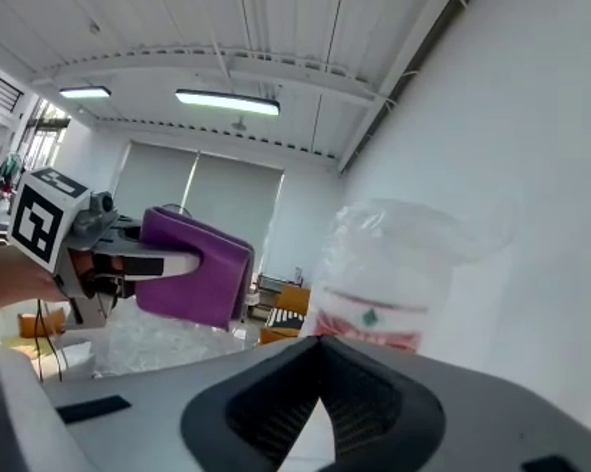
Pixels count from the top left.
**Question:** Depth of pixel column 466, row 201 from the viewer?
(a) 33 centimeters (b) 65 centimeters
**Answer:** b

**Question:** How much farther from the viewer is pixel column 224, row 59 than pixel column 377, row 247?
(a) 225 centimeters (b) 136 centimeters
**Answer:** b

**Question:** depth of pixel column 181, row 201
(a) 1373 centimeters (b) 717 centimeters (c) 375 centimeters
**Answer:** c

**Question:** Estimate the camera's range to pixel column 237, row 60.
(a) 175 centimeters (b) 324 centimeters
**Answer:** a

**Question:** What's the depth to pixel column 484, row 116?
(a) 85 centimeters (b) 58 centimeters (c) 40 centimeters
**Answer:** b

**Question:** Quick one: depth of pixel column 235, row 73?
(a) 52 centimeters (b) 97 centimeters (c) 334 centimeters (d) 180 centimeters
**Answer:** d

